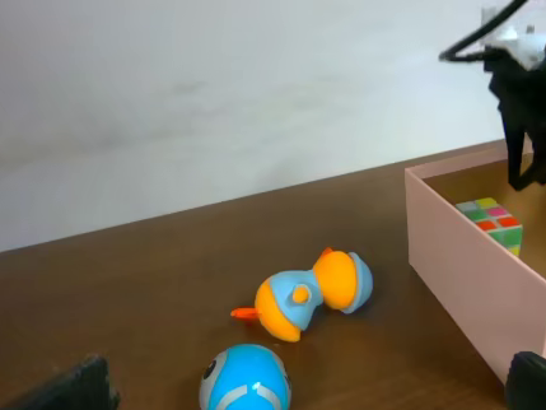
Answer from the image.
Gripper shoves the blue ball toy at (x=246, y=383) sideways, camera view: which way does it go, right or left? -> left
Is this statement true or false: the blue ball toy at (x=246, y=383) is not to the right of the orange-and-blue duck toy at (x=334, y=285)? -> true
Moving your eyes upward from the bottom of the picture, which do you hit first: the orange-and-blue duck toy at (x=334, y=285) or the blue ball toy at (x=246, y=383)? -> the blue ball toy
